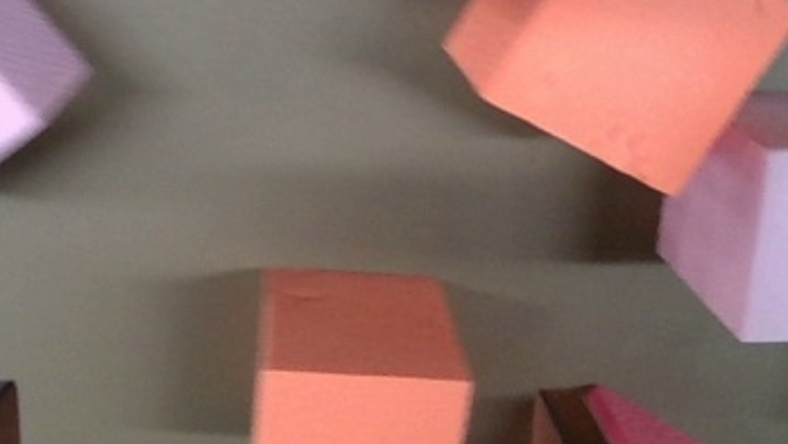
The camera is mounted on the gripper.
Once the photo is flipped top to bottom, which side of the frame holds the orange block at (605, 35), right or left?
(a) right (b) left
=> a
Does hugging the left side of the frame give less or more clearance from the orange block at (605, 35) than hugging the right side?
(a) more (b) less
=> a
